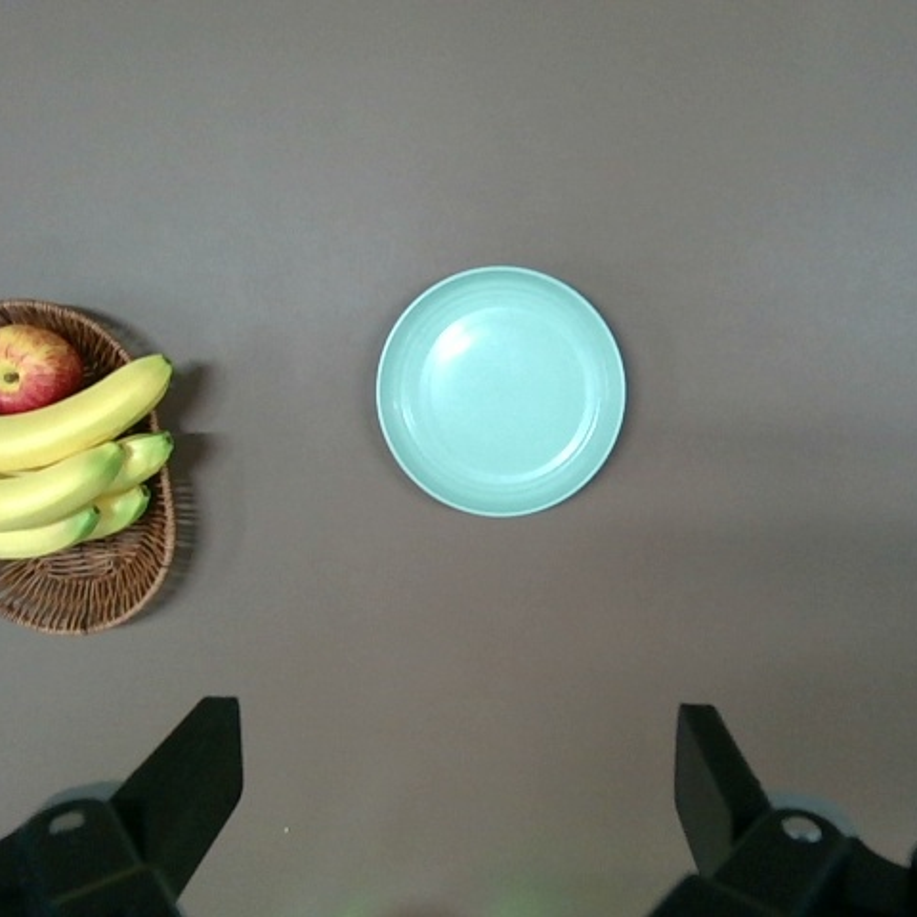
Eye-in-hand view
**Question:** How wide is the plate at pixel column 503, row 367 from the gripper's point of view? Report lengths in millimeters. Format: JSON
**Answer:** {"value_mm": 198}

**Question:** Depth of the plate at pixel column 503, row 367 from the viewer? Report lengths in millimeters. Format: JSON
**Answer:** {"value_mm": 607}

